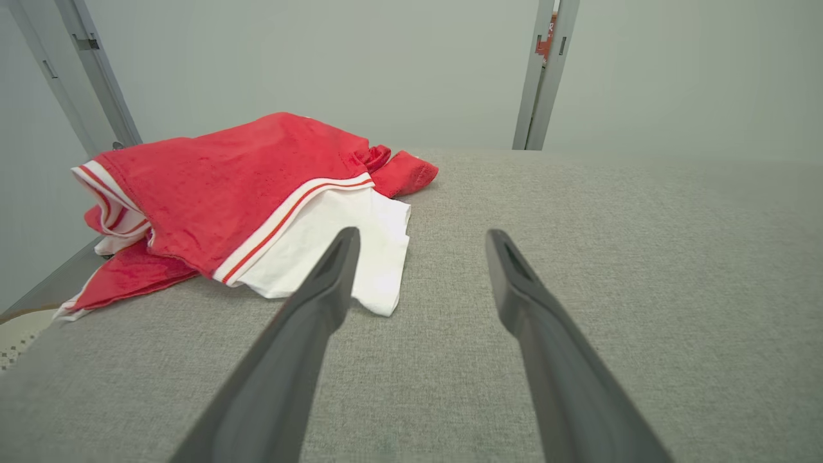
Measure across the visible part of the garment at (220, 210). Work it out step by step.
Real span ≈ 30.2 cm
Edges: (89, 225), (417, 190)
Span in pixels = sqrt((417 - 89)^2 + (225 - 190)^2) = 330 px
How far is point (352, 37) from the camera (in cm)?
66.3
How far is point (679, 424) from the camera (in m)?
0.166
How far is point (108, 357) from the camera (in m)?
0.198
